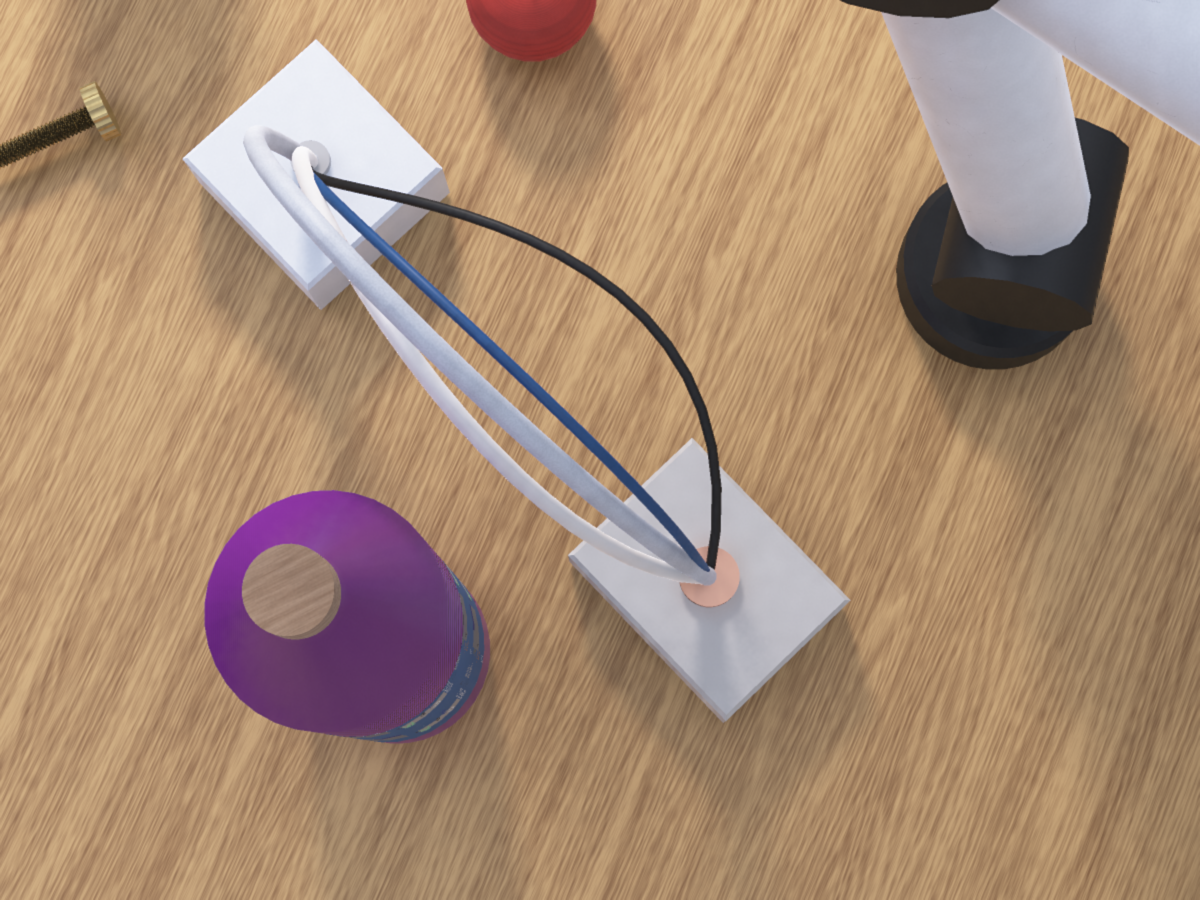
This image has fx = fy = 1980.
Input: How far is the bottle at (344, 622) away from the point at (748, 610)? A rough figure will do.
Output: around 0.29 m
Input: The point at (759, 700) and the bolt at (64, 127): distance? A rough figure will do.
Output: around 0.44 m
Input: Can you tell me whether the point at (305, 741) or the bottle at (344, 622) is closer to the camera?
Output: the bottle at (344, 622)
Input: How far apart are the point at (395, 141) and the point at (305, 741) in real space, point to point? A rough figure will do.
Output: around 0.29 m
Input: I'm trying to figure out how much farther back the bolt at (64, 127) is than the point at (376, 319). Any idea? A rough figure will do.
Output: around 0.22 m
